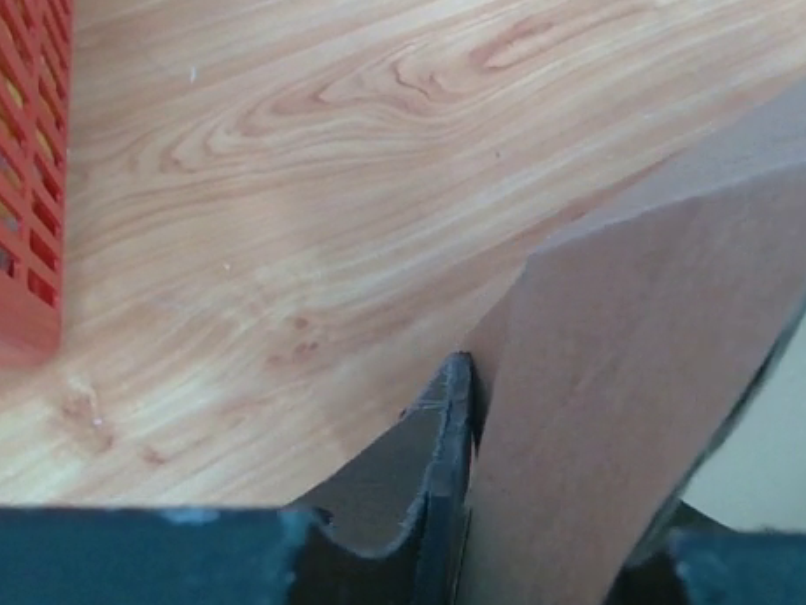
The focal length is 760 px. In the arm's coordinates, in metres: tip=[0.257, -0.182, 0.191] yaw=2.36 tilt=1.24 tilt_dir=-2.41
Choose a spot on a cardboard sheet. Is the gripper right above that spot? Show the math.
Cardboard sheet: pixel (685, 335)
Where the gripper would land: (418, 465)
Gap right in the image: about 0.006 m
Gap up in the image: about -0.013 m (measured in the arm's xy plane; from this camera angle, the point appears above the landing spot)
Image right, in the arm's axes = (cos(yaw), sin(yaw)) = (cos(2.36), sin(2.36)) = (-0.710, 0.704)
Image up, in the arm's axes = (-sin(yaw), cos(yaw)) = (-0.704, -0.710)
Move = gap right * image right + gap up * image up = 0.006 * (-0.710, 0.704) + (-0.013) * (-0.704, -0.710) = (0.005, 0.013) m
New position = tip + move = (0.257, -0.182) + (0.005, 0.013) = (0.262, -0.169) m
Distance to move = sqrt(0.005^2 + 0.013^2) = 0.014 m
Lined up (within 0.02 m)? 0.014 < 0.02, so yes
